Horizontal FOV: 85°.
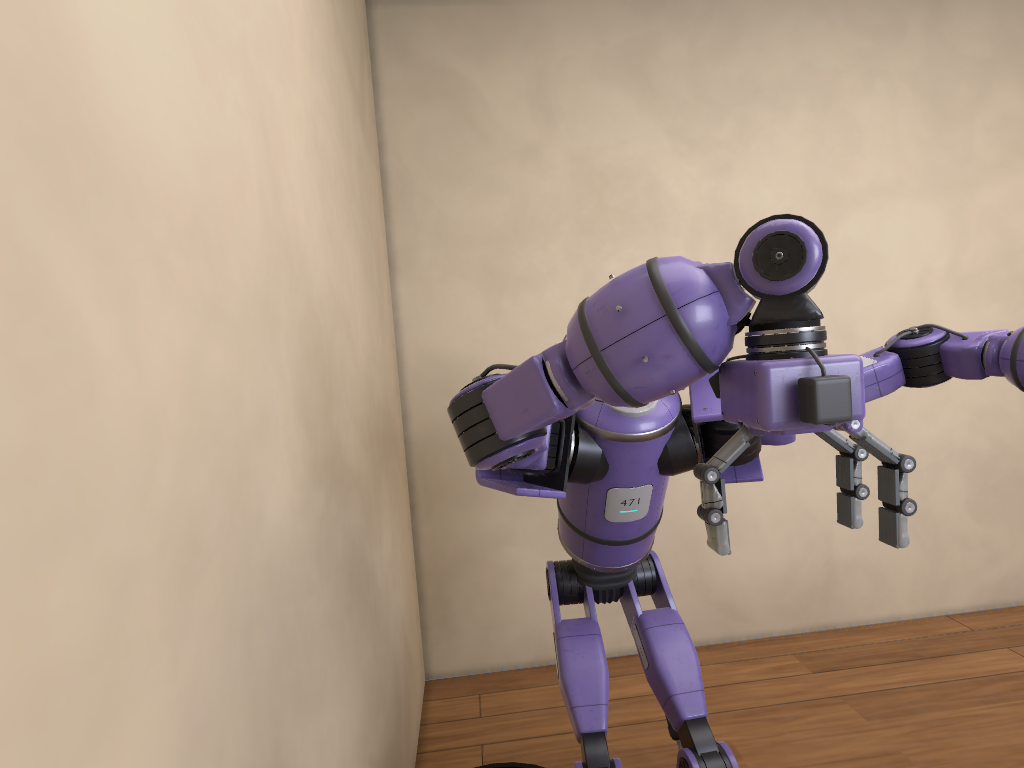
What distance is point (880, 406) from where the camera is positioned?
2372 millimetres

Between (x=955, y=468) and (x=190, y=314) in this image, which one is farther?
(x=955, y=468)

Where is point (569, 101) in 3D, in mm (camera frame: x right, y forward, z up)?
(227, 2205, 1113)

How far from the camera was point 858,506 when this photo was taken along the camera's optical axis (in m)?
0.52

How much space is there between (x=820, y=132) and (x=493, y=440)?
2394mm

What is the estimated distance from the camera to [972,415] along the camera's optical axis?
241.0cm

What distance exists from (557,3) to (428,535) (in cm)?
215.0

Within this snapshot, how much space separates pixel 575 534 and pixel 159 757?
33.47 inches

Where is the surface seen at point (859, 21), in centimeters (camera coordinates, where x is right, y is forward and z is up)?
(142.4, 229.4, 148.6)

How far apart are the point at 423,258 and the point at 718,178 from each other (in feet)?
4.05

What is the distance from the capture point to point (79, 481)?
36.8cm

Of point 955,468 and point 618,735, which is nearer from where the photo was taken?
point 618,735

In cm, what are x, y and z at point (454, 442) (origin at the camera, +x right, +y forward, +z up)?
(-22.8, 222.1, -23.2)

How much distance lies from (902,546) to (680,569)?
2.00 m

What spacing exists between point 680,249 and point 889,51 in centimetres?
120.5

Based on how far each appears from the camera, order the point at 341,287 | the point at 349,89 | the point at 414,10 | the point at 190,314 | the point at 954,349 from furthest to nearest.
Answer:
1. the point at 414,10
2. the point at 349,89
3. the point at 341,287
4. the point at 954,349
5. the point at 190,314

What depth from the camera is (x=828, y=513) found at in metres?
2.37

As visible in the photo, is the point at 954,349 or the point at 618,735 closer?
the point at 954,349

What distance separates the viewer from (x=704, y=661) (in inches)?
87.77

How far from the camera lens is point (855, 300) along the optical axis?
92.22 inches

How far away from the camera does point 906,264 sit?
2355 mm

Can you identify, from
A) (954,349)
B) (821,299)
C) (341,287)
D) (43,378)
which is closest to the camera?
(43,378)

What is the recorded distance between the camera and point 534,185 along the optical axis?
2.21 metres
